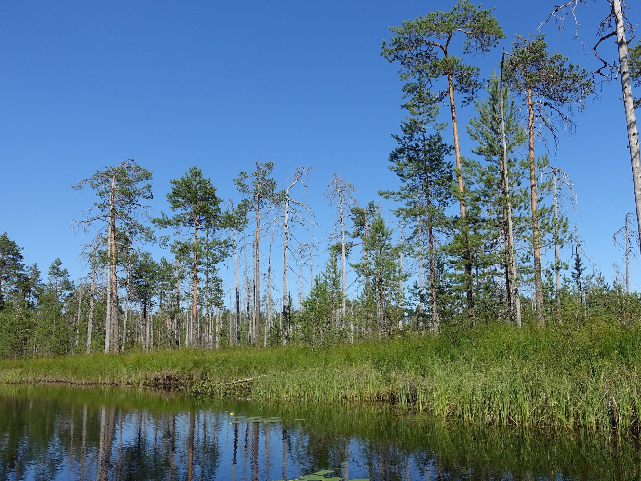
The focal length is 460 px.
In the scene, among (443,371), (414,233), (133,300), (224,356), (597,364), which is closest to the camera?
(597,364)

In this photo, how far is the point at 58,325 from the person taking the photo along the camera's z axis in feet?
141

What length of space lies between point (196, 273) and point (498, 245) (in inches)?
765

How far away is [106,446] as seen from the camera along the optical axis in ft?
28.8

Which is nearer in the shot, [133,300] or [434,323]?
[434,323]

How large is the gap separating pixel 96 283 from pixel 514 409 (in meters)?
30.7

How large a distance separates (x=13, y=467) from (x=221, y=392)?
9.02 m

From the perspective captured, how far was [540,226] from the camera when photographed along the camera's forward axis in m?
20.1

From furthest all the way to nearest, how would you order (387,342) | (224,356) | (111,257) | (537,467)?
(111,257)
(224,356)
(387,342)
(537,467)

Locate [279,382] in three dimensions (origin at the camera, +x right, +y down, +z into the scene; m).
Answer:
(-1.24, 4.42, 14.26)

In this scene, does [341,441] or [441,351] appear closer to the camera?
[341,441]

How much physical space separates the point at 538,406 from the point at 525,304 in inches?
784

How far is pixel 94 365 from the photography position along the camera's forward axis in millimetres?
24059

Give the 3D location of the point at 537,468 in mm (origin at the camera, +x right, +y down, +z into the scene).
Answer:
(2779, 2919, 5598)

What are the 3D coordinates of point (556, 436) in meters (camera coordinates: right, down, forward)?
(3.85, 3.19, 7.14)

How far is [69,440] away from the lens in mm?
9411

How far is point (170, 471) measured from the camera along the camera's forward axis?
22.1ft

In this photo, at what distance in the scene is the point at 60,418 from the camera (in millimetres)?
12346

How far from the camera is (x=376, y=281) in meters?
31.5

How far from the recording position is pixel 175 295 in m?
57.8

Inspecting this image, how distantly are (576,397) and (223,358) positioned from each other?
48.7 ft

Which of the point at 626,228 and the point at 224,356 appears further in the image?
the point at 626,228

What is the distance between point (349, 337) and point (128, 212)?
1664 centimetres
